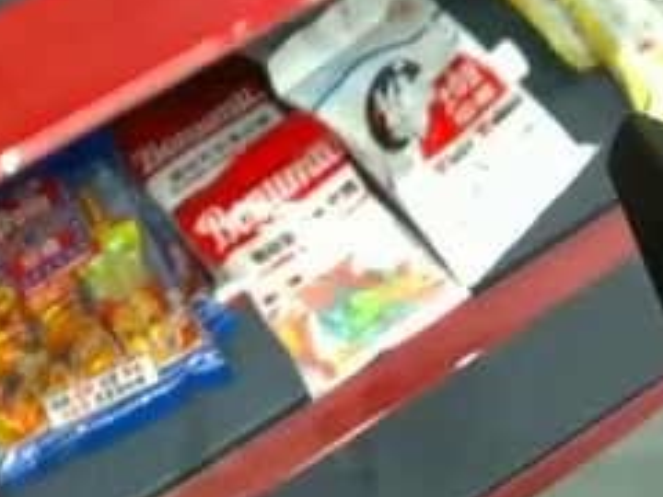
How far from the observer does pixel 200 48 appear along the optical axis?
9.69 inches

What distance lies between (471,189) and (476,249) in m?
0.041

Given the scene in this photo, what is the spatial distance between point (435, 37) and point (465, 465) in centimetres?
49.1

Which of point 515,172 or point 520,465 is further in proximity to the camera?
point 520,465

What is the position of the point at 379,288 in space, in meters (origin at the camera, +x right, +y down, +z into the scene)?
(0.029, 0.027, 0.606)

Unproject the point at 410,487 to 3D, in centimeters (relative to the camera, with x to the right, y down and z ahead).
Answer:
(7.6, 24.5, 96.1)

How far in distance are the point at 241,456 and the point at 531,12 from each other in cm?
40.2

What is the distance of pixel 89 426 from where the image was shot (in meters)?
0.562

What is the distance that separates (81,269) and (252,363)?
134 mm

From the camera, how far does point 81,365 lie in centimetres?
57.3

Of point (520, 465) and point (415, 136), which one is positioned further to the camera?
point (520, 465)

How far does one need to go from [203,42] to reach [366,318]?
0.375m

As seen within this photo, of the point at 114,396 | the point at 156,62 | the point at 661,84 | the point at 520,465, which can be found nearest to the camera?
the point at 156,62

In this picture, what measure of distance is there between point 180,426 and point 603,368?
0.567m

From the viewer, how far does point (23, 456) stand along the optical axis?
55.5 cm

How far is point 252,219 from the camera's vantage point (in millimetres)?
606

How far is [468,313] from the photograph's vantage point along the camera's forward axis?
2.049ft

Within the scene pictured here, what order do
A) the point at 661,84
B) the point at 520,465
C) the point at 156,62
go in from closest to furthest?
the point at 156,62
the point at 661,84
the point at 520,465

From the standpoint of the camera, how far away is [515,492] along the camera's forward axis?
98.4cm

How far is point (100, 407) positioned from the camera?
563mm

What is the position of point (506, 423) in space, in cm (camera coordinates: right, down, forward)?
(17.7, 18.2, 98.5)

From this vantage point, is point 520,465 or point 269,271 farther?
point 520,465

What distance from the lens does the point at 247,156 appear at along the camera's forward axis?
634 mm
